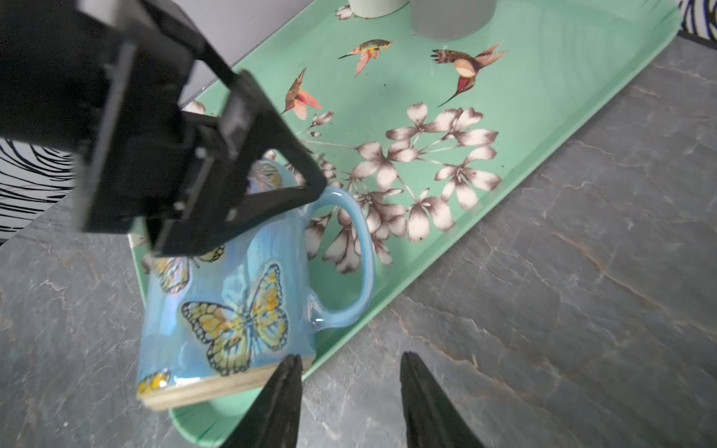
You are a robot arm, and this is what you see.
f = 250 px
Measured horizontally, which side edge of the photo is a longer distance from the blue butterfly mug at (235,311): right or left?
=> Right
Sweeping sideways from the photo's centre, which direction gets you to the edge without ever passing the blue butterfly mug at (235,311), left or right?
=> Right
